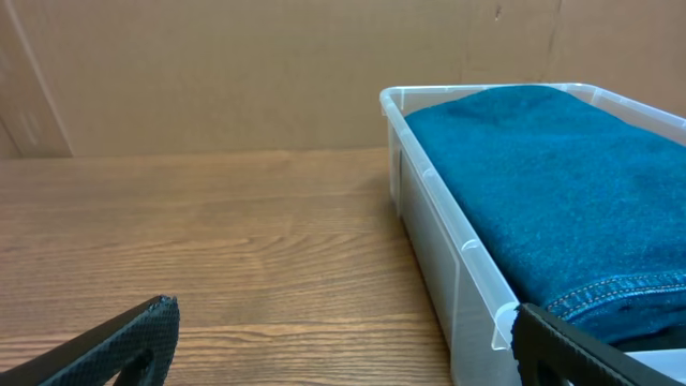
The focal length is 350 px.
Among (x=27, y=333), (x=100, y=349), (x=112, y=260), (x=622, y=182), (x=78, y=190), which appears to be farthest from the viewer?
(x=78, y=190)

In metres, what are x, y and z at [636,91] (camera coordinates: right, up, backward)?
(0.520, 0.183, -0.614)

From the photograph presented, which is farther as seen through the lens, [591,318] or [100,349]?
[591,318]

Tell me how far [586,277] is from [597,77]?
0.566 m

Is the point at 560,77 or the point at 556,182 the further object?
the point at 560,77

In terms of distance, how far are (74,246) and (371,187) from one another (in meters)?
0.368

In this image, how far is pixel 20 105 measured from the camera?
0.553 metres

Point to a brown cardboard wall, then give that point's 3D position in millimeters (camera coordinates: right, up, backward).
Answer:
(214, 74), at (-204, 189, -547)

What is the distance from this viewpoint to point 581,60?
58.0 centimetres

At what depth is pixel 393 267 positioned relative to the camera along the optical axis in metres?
0.356

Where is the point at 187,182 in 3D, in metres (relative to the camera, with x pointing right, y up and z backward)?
(-0.235, 0.017, -0.518)

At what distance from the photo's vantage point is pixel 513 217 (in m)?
0.233

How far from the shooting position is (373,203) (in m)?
0.464

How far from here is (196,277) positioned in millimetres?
347

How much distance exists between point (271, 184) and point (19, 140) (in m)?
0.453

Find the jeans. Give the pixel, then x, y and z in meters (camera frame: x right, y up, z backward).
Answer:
(557, 193), at (0.154, 0.001, -0.249)

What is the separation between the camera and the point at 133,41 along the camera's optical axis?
0.516 metres

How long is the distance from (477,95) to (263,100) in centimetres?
34.1

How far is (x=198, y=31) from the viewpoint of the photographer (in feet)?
1.689
